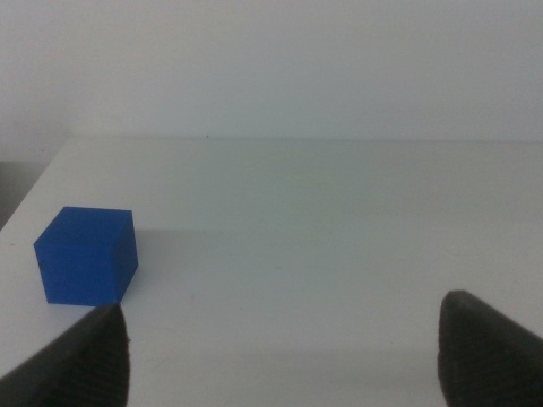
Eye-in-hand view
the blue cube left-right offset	5 inches to the left
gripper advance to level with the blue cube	8 inches
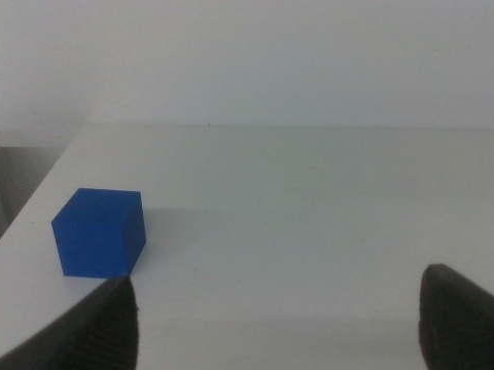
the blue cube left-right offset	5 inches to the left
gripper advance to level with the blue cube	8 inches
